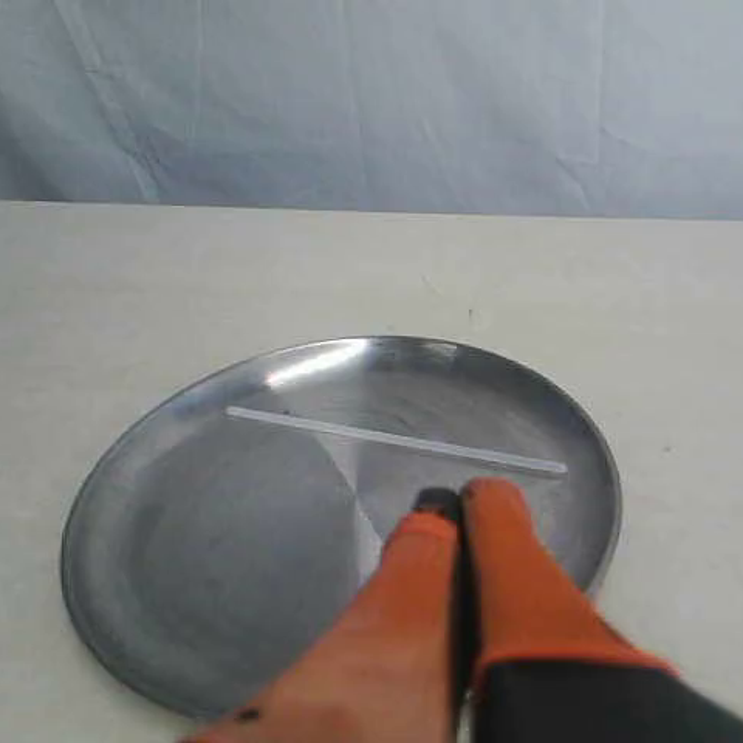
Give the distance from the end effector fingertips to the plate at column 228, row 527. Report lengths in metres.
0.277 metres.
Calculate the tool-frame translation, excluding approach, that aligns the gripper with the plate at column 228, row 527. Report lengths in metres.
0.108 metres to the left, 0.137 metres down.
